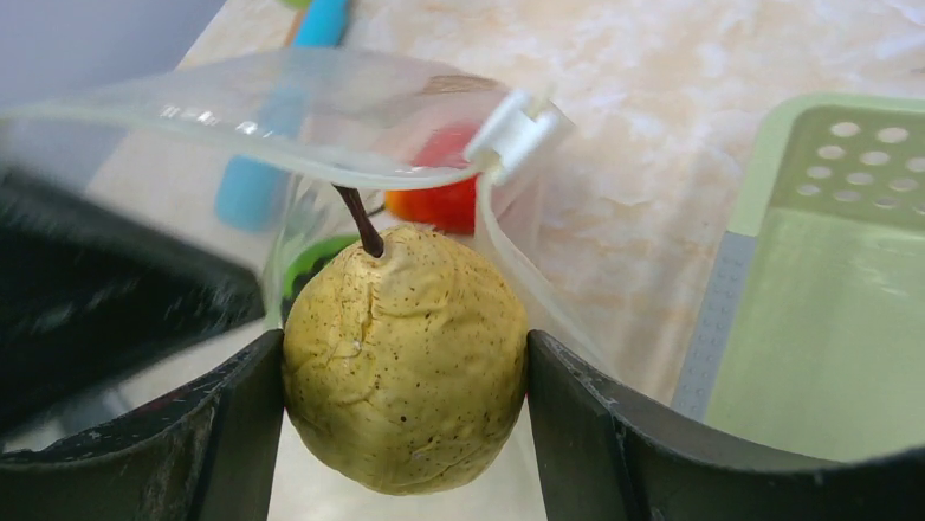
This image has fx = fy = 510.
Question: In the camera image, which side of the green basket at (804, 368) is the hand on: right or left?
Answer: left

Question: To reach the green basket at (804, 368), does the speckled yellow pear need to go left or right, judging by the image?
Answer: right

Question: With the speckled yellow pear as the destination, does the green basket at (804, 368) travel closer to the camera or farther from the camera?
Answer: closer

